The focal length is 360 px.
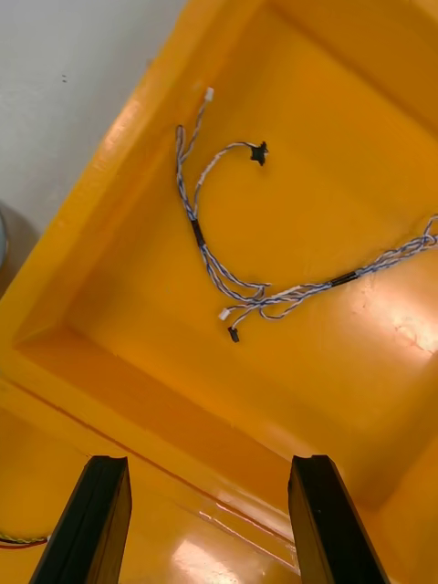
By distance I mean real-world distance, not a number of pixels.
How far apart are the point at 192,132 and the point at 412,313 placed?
0.214m

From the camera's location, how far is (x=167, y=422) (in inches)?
9.25

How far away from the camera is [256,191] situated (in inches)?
10.22

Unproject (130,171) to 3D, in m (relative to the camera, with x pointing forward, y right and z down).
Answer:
(0.204, -0.046, -0.069)

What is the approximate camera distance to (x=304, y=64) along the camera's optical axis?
0.821 feet

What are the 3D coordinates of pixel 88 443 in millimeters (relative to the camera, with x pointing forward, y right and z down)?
(211, -72, 90)

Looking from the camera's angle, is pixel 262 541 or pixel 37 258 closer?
pixel 37 258

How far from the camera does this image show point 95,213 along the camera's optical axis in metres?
0.198

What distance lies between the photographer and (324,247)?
10.50 inches

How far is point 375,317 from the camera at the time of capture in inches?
10.88

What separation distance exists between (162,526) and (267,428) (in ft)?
0.388

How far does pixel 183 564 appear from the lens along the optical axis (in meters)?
0.296

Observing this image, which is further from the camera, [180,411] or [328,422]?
[328,422]

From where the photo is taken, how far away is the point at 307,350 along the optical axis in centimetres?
27.7

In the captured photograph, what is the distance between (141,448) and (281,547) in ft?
0.363

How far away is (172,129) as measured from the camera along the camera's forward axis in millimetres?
240

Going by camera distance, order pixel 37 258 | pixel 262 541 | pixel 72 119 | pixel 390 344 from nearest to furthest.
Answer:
1. pixel 37 258
2. pixel 262 541
3. pixel 72 119
4. pixel 390 344

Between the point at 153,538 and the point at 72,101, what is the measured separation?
341 millimetres

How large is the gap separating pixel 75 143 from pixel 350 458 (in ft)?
1.055

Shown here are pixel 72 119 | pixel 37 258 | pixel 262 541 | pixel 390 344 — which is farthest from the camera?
pixel 390 344

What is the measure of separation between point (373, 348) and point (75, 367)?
0.718ft

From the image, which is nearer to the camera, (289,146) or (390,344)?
(289,146)

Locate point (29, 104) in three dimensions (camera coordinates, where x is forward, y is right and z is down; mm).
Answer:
(246, -126, -130)
